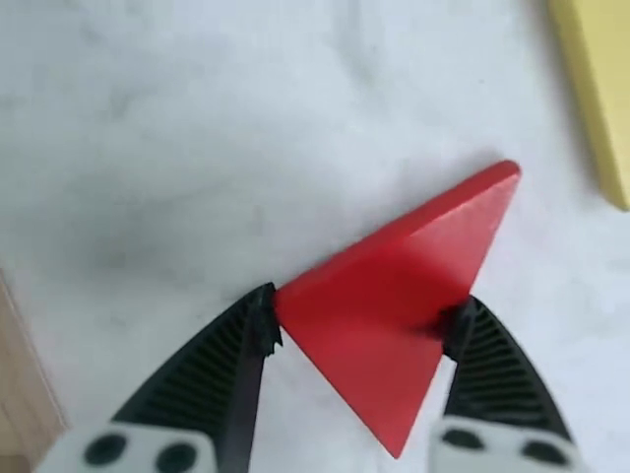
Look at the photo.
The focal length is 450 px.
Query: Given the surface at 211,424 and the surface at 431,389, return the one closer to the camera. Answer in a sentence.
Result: When the surface at 211,424 and the surface at 431,389 are compared by distance to the camera, the closer is the surface at 211,424.
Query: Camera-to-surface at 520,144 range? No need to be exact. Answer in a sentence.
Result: The depth at the surface at 520,144 is 102 millimetres.
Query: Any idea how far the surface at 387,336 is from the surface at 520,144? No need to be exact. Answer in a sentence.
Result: As the crow flies, the surface at 387,336 to the surface at 520,144 is 58 millimetres.
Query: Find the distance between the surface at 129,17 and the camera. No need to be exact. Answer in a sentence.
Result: Relative to the camera, the surface at 129,17 sits at a depth of 98 millimetres.
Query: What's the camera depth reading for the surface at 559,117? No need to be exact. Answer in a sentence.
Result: From the viewpoint of this photo, the surface at 559,117 is 99 millimetres away.
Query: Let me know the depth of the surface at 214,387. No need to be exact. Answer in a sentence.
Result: The estimated depth of the surface at 214,387 from the camera is 91 millimetres.
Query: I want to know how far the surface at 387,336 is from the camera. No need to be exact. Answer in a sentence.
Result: The distance from the camera to the surface at 387,336 comes out to 121 millimetres.
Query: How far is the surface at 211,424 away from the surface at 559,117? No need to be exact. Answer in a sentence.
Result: The surface at 211,424 and the surface at 559,117 are 96 millimetres apart.
